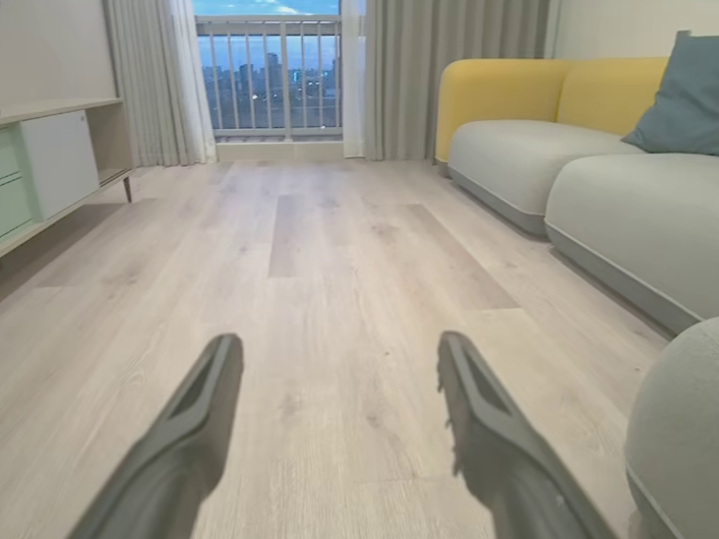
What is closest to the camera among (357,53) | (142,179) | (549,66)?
(549,66)

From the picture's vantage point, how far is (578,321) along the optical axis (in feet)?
4.257

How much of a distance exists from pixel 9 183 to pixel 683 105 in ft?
7.044

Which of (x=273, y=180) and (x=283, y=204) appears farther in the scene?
(x=273, y=180)

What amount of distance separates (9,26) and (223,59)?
168.2 centimetres

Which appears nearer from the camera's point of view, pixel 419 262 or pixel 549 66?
pixel 419 262

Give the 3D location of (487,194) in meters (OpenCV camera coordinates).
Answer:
(0.575, -0.338, 2.270)

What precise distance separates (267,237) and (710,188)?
4.723 ft

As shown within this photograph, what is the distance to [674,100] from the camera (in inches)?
67.70

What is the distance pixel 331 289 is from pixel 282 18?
2.735 m

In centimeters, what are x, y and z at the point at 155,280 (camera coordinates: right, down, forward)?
(-65.2, 3.4, 157.5)

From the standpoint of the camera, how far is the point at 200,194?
265.7 centimetres

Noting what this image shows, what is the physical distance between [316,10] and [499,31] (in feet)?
4.205

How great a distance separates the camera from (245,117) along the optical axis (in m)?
3.724

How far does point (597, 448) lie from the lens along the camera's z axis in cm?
85.3

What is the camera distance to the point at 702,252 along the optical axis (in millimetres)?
1078

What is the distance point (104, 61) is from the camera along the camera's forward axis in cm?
307.5

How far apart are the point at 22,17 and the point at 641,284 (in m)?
2.619

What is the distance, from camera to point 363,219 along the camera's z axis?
2.228m

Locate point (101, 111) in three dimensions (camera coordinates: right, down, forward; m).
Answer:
(-1.168, -0.715, 2.243)

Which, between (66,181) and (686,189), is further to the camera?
(66,181)

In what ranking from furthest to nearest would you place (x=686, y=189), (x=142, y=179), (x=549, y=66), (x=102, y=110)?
(x=142, y=179), (x=549, y=66), (x=102, y=110), (x=686, y=189)

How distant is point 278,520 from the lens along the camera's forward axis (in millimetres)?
717
